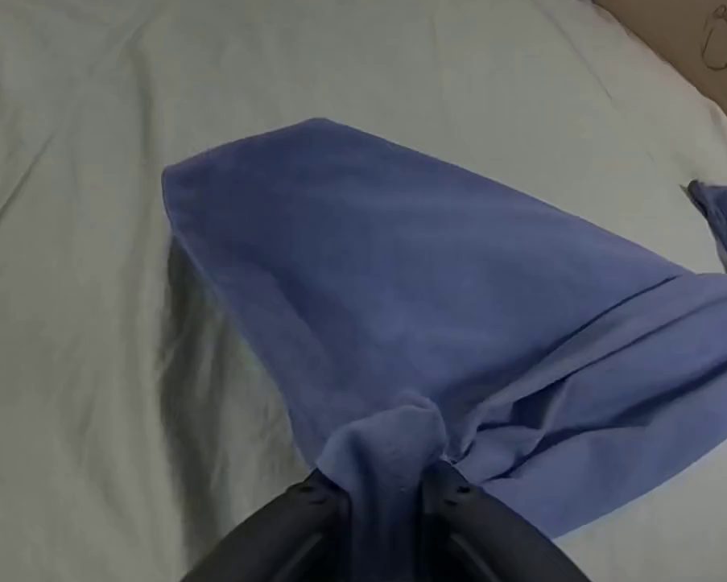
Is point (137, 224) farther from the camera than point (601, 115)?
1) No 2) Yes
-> 1
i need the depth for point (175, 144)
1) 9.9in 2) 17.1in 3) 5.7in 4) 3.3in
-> 1
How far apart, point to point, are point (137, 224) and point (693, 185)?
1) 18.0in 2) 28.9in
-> 1
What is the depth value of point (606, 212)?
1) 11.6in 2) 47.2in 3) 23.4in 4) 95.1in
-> 1
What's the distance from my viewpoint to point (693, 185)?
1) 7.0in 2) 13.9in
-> 2
